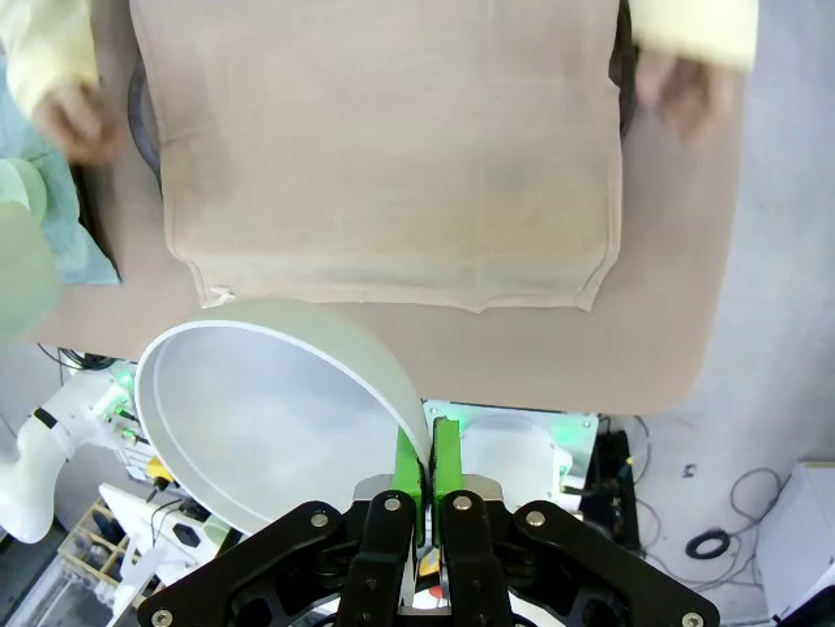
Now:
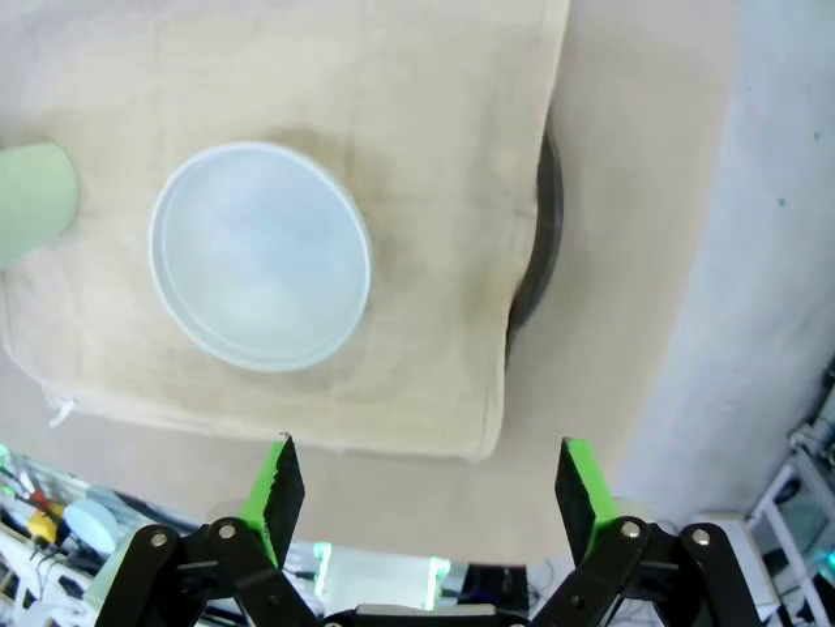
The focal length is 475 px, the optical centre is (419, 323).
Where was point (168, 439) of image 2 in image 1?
[322, 308]
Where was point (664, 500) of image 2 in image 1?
[765, 444]
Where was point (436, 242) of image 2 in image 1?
[553, 91]
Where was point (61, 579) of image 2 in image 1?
[176, 527]
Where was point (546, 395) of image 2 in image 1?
[652, 221]
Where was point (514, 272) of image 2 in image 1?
[614, 105]
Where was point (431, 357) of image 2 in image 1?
[557, 187]
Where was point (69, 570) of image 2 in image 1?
[184, 517]
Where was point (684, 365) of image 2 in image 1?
[776, 300]
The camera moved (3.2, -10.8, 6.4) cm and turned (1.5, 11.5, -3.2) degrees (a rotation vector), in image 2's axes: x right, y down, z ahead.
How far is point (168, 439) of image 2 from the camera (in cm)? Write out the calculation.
Match in image 1: (322, 308)
Lens distortion: too large to triangulate
Estimated depth ≈ 35.3 cm
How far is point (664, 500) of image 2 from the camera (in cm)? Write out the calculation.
Match in image 1: (765, 444)
Lens distortion: too large to triangulate
Estimated depth ≈ 155.4 cm
